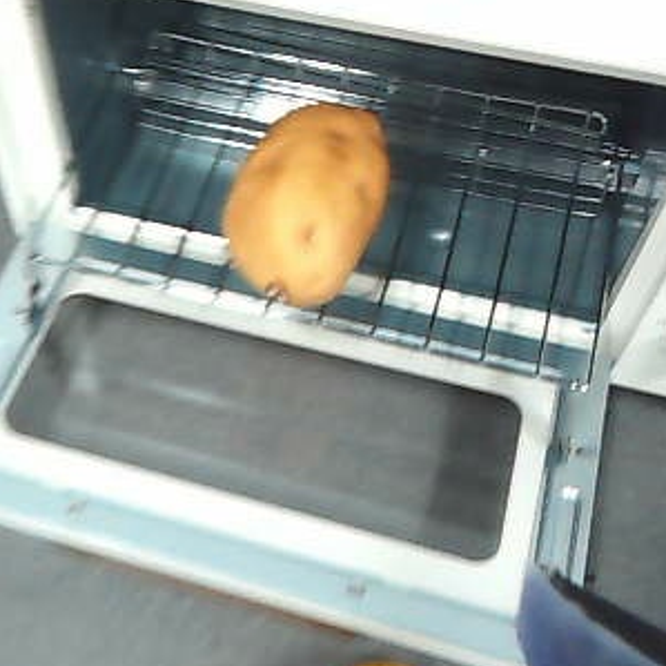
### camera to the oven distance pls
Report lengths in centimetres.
49 centimeters.

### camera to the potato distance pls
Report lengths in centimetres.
39 centimeters.

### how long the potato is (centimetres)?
8 centimeters, roughly.

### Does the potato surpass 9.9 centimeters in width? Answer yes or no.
No

